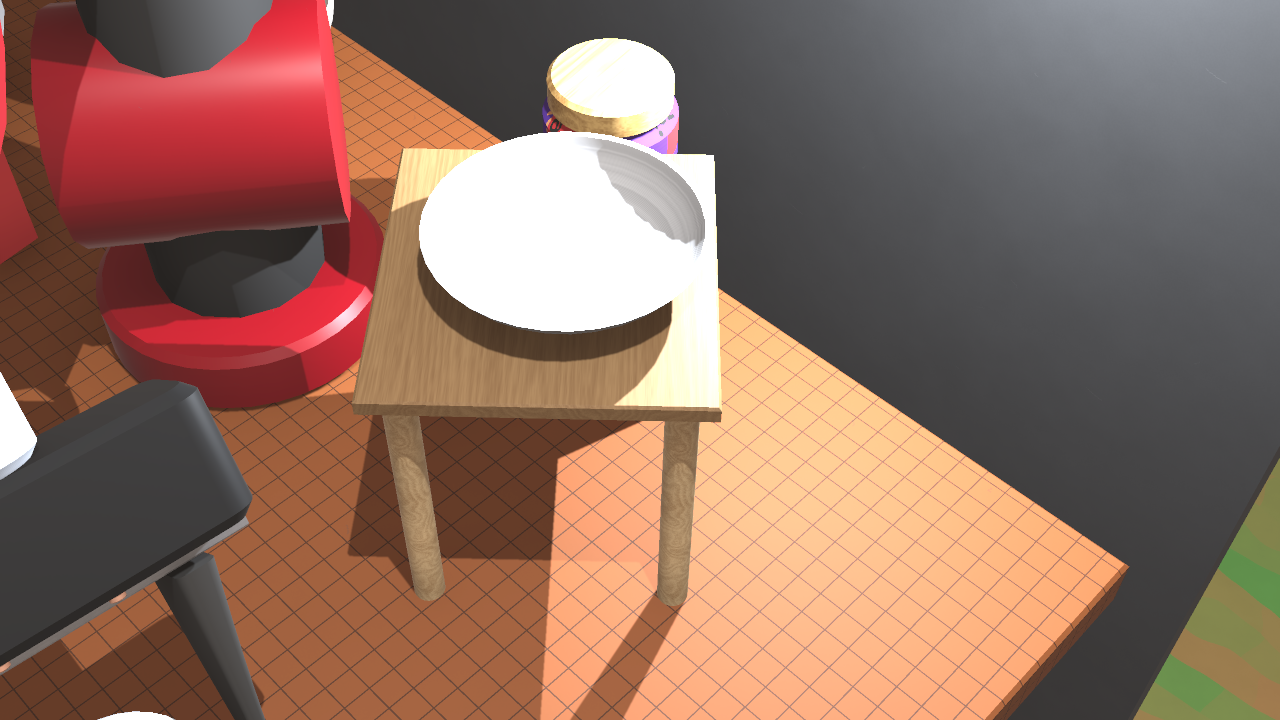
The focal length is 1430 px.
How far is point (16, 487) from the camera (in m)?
0.376
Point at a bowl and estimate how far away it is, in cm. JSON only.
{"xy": [566, 232], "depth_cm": 55.4}
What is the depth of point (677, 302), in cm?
53.5
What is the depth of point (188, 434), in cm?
40.2
